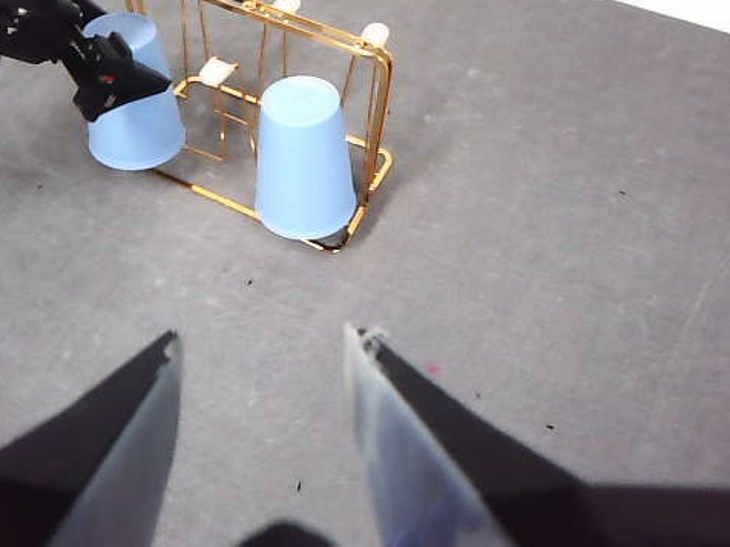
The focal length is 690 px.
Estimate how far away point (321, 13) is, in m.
0.765
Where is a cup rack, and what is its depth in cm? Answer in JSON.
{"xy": [279, 17], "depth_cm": 53.0}
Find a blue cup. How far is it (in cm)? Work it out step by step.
Position in the image: (305, 193)
Opposite edges: (305, 77), (305, 238)
Size in pixels = 238 - 77 = 161 px
Physical size: about 12.4 cm
Distance = focal length * physical size / size in pixels = 690 * 12.4 / 161 = 53.1 cm
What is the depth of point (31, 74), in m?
0.701
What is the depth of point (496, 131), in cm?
66.4
